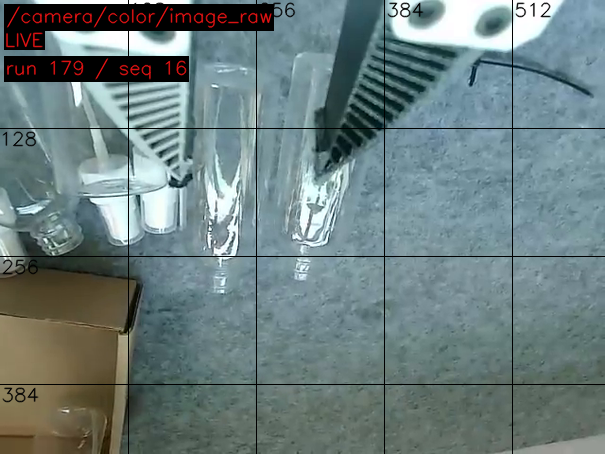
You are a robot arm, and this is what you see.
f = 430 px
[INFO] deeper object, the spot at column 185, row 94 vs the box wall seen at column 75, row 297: the box wall seen at column 75, row 297
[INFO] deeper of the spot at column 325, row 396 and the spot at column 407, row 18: the spot at column 325, row 396
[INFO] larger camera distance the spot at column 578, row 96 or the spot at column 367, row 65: the spot at column 578, row 96
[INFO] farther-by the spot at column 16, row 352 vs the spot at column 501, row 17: 0.184 m
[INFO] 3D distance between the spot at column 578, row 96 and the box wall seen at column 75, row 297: 0.285 m
